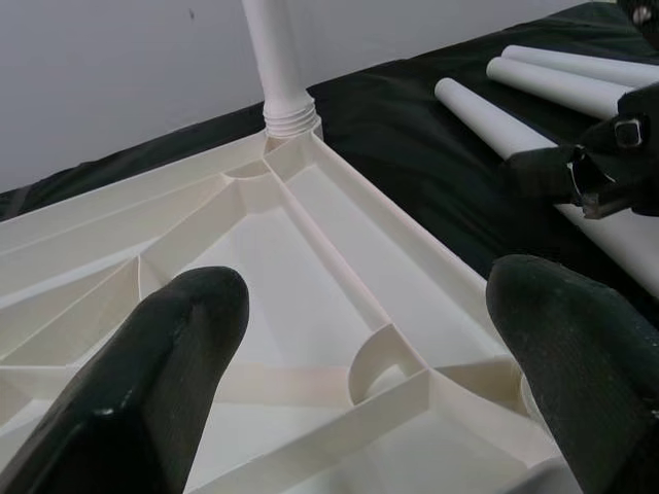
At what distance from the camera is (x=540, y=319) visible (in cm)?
8.1

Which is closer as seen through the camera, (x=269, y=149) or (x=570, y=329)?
(x=570, y=329)

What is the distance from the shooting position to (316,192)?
0.378m

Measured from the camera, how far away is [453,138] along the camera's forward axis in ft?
1.371

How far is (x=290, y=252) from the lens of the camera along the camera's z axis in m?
0.317

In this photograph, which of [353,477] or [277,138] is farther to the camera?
[277,138]

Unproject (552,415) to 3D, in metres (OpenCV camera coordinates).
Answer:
(0.042, 0.032, 0.080)

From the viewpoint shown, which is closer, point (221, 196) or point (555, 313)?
point (555, 313)

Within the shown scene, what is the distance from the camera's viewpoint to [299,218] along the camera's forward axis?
333 mm

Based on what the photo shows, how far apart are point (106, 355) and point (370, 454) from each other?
14.3cm

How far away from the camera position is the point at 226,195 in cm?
34.6

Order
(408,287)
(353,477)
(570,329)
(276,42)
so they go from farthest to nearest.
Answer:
(276,42) → (408,287) → (353,477) → (570,329)

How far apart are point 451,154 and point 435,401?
0.273 m

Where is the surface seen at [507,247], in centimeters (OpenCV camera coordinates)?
(11.7, 0.1, 28.1)

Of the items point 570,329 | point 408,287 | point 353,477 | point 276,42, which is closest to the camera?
point 570,329

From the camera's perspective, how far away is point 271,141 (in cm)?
40.7

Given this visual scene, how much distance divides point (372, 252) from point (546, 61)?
1.153 ft

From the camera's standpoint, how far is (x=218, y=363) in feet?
0.289

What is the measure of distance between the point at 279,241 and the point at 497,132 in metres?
0.206

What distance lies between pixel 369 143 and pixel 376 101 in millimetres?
111

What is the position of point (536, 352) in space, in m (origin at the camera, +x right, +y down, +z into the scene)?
(0.041, 0.021, 0.083)

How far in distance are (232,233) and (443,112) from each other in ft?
0.898

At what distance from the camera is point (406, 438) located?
178 millimetres
